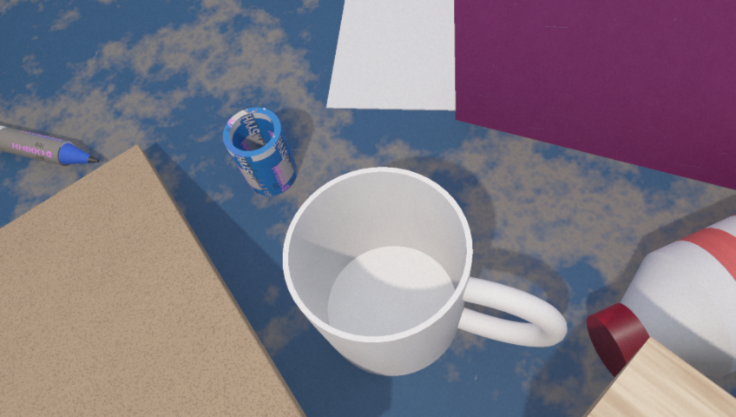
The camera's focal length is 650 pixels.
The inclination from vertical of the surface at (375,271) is 90 degrees.
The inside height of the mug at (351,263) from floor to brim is 3 inches.
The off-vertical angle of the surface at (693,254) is 57 degrees.
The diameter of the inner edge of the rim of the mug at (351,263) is 3 inches.
